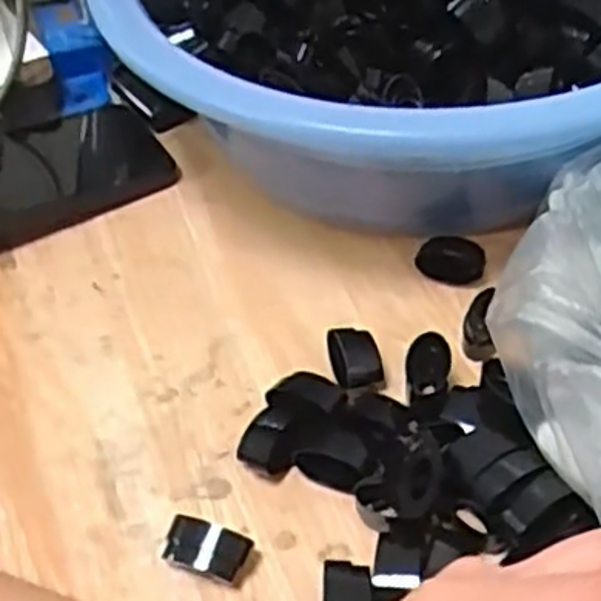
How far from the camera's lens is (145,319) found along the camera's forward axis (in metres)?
0.464

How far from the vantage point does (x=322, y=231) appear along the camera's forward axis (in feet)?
1.641

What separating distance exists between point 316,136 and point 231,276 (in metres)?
0.117

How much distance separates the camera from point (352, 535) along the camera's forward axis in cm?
37.0

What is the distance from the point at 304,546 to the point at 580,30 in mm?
315

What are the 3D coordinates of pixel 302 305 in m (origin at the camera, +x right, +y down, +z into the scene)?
(0.002, 0.003, 0.460)

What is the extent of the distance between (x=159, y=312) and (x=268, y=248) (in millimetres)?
68

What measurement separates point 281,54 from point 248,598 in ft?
0.816

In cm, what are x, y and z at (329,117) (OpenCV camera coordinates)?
(1.2, -7.6, 38.2)

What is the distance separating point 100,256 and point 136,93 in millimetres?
120

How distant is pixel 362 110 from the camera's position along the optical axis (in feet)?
1.257

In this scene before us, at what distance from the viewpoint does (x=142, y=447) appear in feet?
1.346

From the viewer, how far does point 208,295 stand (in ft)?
1.569

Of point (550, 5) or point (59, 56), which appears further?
point (59, 56)

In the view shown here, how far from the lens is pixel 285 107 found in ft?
1.279

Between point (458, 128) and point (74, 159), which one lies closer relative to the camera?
point (458, 128)

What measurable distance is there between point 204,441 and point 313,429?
5.2 cm

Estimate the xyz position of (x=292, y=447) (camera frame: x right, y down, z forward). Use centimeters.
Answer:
(-0.3, 6.2, 39.0)

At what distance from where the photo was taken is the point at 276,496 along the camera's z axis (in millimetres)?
389

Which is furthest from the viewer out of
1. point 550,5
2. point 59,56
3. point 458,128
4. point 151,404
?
point 59,56

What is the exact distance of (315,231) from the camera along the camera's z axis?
0.499 metres

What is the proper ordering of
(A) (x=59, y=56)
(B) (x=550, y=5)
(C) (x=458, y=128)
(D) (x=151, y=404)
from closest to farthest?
(C) (x=458, y=128) < (D) (x=151, y=404) < (B) (x=550, y=5) < (A) (x=59, y=56)

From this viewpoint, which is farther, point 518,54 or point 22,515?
point 518,54
